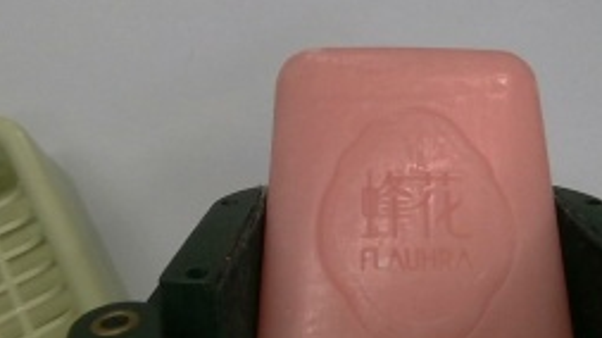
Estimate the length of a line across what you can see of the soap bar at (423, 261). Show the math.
Actual span ~ 4.7 cm
Edge pixels: (265, 261), (560, 261)
Apparent span = 560 - 265 = 295 px
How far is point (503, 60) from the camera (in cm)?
9.0
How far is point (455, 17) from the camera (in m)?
0.246
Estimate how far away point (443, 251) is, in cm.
7.9
